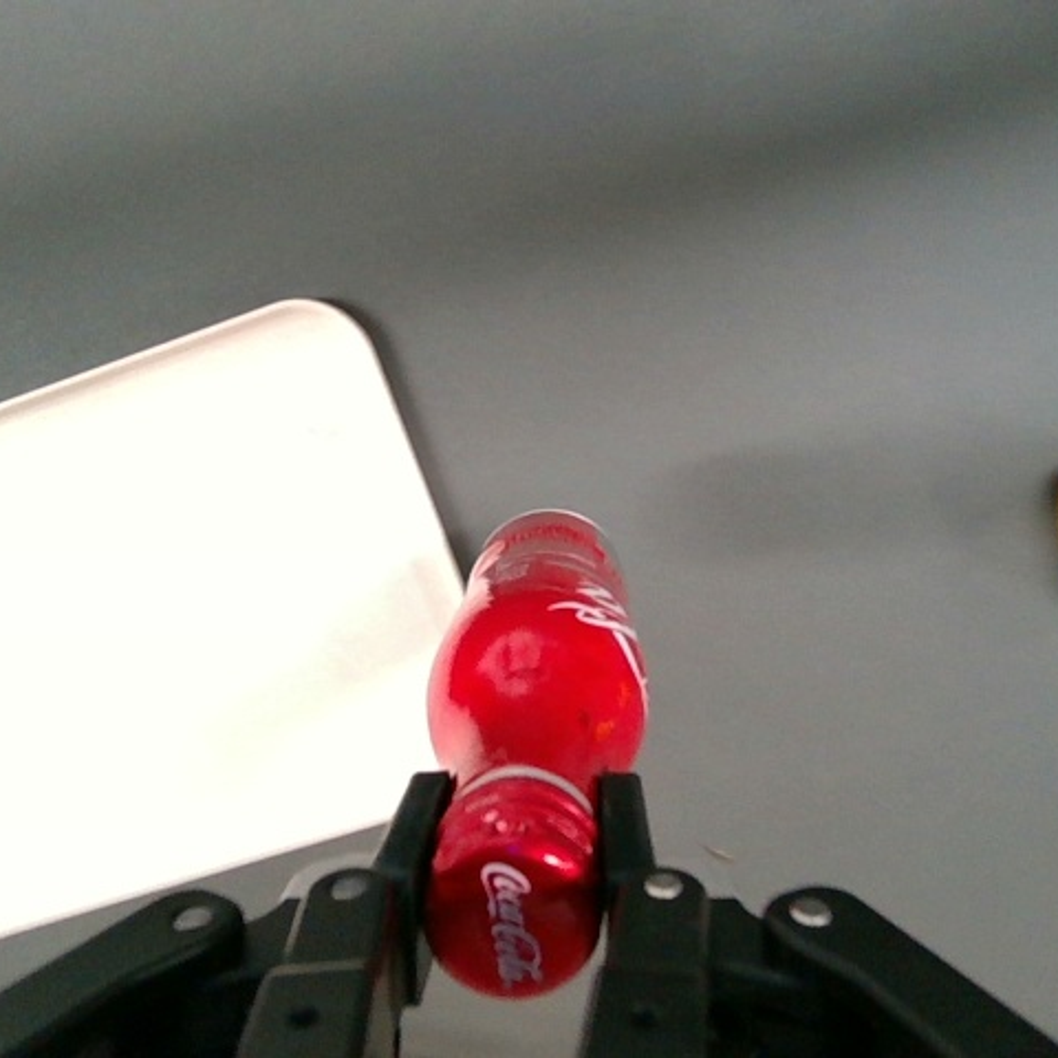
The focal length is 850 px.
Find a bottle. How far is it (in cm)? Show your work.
Pixel: (536, 704)
Edges: (436, 752), (635, 754)
Size in the image = sqrt((635 - 436)^2 + (754 - 752)^2) = 199 px
True size ≈ 3.9 cm
Distance = focal length * true size / size in the image = 850 * 3.9 / 199 = 16.7 cm
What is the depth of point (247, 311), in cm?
39.2
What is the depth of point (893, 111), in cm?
37.5
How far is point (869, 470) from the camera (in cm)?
41.5
